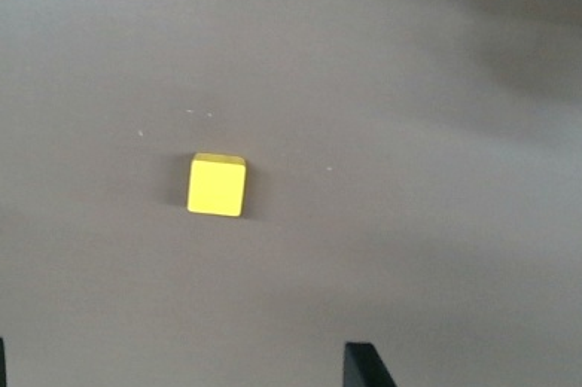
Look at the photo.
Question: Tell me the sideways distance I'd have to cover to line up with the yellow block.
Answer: Right by 0.5 inches.

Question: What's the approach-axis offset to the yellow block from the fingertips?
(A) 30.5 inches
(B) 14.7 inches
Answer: B

